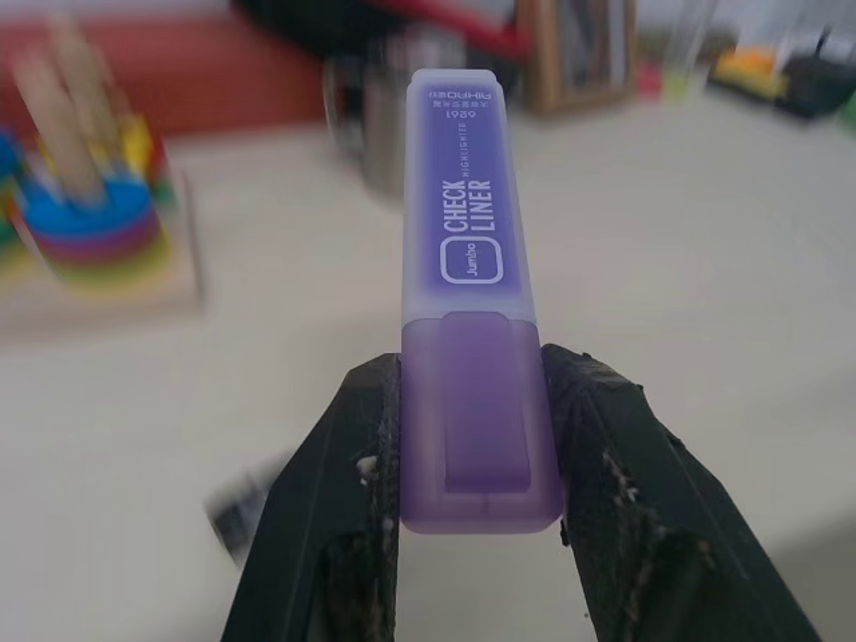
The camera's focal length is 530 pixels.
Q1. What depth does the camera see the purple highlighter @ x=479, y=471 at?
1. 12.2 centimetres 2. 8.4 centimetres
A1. 2

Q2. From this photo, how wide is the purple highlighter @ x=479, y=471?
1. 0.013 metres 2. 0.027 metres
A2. 2

